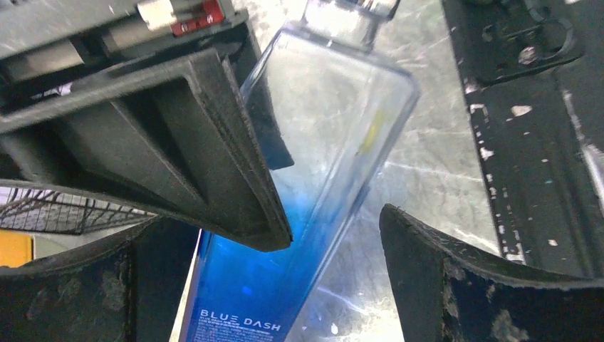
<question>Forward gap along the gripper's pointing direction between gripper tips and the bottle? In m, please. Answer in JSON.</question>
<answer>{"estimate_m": 0.016}</answer>
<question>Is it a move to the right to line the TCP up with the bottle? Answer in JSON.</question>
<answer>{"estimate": true}</answer>
